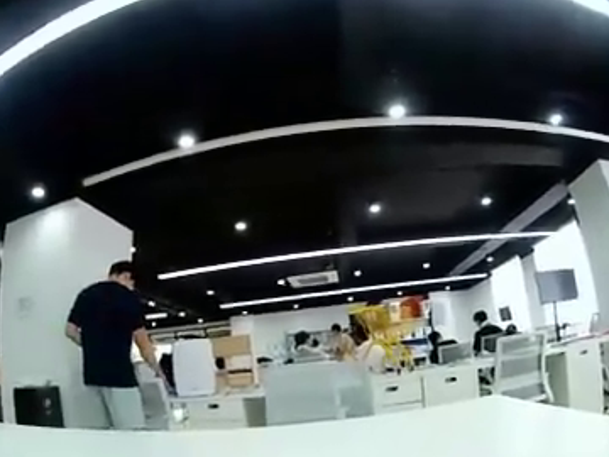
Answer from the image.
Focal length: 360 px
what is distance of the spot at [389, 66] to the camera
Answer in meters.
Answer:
2.497 meters
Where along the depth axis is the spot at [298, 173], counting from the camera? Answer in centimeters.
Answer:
380.0 centimeters
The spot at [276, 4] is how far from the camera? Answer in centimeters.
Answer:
196.3 centimeters
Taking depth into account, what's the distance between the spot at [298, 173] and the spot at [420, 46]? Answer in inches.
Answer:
75.4 inches
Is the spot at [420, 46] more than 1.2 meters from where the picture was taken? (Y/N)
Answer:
Y
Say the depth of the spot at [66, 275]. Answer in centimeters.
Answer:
247.9 centimeters
